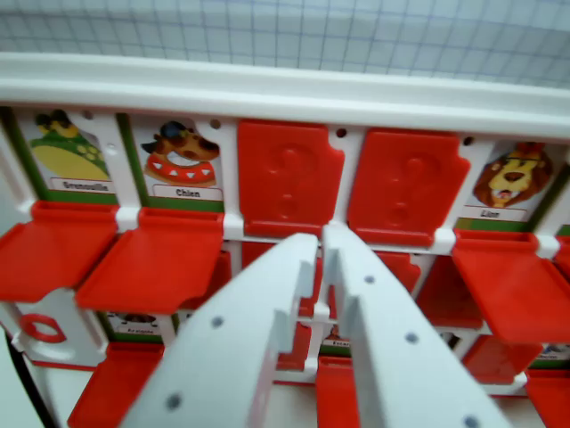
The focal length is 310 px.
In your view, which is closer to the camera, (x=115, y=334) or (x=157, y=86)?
(x=157, y=86)

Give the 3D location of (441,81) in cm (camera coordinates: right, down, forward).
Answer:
(3.5, -2.8, 7.0)

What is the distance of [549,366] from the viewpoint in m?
0.14

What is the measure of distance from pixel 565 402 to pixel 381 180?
142mm

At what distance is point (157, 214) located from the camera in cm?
9.3

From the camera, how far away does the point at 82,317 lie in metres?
0.12

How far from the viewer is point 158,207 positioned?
0.10 m

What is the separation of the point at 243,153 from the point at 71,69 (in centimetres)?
4.3

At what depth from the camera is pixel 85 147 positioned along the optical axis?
8.7cm

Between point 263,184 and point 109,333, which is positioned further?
point 109,333

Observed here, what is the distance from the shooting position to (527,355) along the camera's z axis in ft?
0.41

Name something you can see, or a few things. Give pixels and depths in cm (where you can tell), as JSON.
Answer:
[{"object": "white game board", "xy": [285, 94], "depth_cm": 7.1}, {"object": "red ring", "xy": [42, 328]}]

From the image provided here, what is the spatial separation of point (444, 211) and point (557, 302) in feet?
0.11

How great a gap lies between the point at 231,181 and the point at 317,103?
0.03m

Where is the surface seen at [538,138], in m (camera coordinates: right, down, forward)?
(0.060, -0.016, 0.074)

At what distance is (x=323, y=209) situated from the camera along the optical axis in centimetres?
8.8

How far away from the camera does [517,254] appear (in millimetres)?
91

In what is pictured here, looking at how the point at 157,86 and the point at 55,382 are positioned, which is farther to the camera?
the point at 55,382
